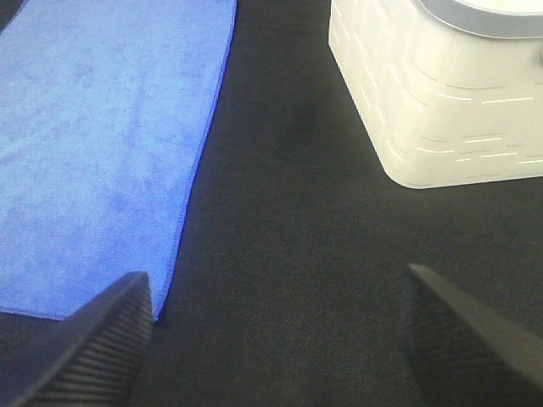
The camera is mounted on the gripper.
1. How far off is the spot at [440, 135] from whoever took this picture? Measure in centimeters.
38.2 centimeters.
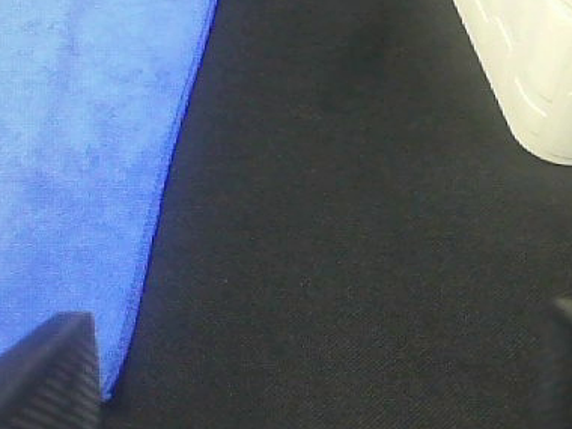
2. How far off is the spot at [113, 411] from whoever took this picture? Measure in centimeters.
36.6 centimeters.
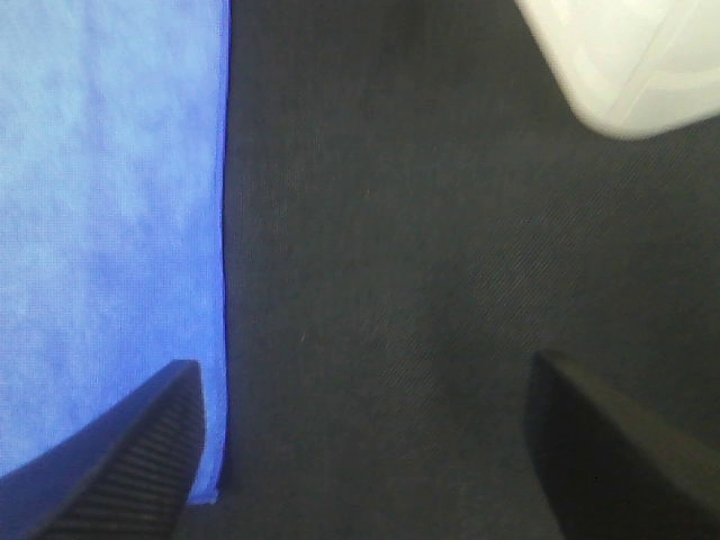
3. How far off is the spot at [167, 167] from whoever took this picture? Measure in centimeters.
34.8 centimeters.
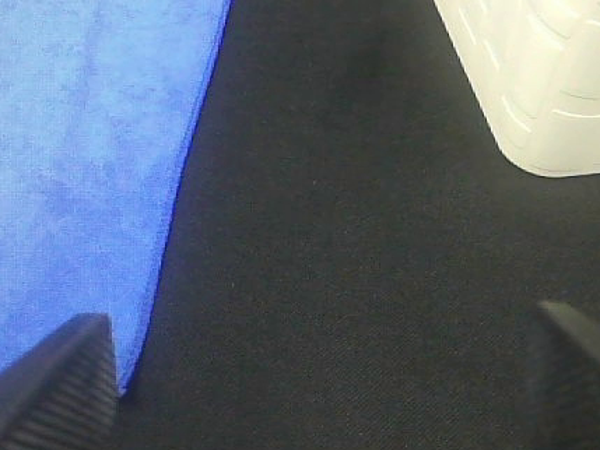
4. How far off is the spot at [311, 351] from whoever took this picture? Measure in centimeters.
38.4 centimeters.
